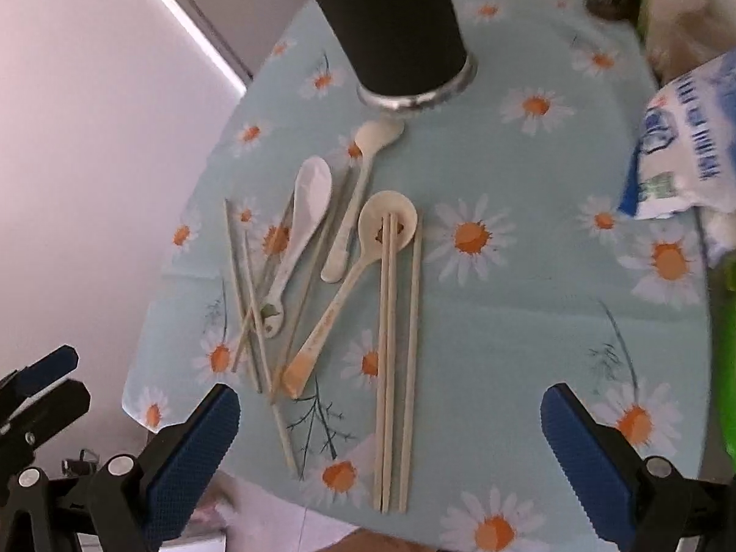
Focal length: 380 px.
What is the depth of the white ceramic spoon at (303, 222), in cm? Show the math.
Physical size ≈ 13.8 cm
Edges: (272, 337), (321, 158)
Size in pixels = sqrt((321 - 272)^2 + (337 - 158)^2) = 186 px
Distance = focal length * physical size / size in pixels = 380 * 13.8 / 186 = 28.2 cm
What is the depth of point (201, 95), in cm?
145.7
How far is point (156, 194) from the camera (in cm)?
136.6
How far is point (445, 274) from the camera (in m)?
0.240
